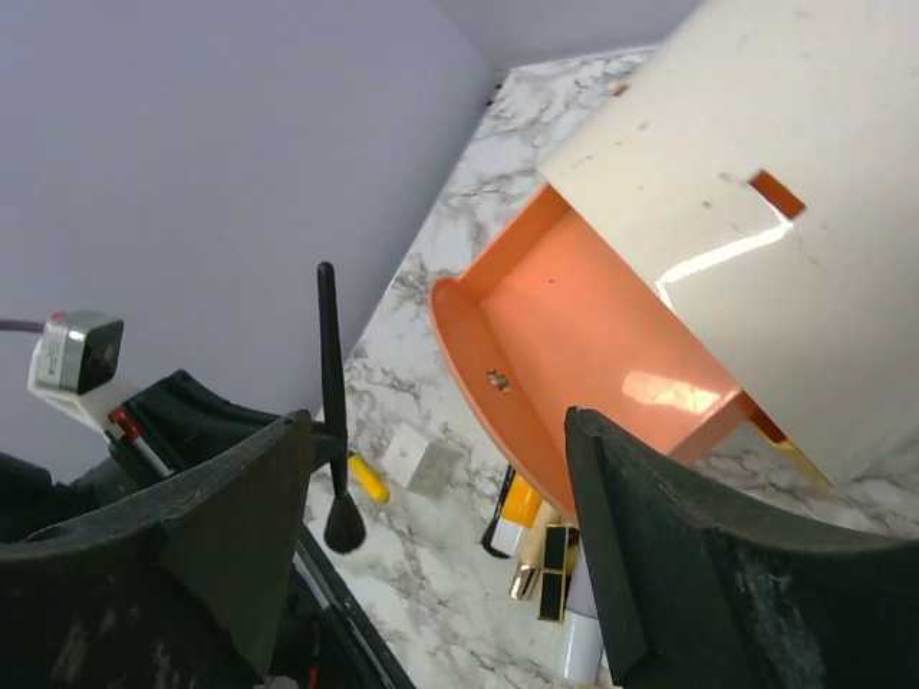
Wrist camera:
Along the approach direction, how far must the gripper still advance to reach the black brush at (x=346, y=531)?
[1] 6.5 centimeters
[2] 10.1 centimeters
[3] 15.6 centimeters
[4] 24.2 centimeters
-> [1] 6.5 centimeters
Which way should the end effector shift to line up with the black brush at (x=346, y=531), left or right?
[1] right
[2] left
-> [2] left
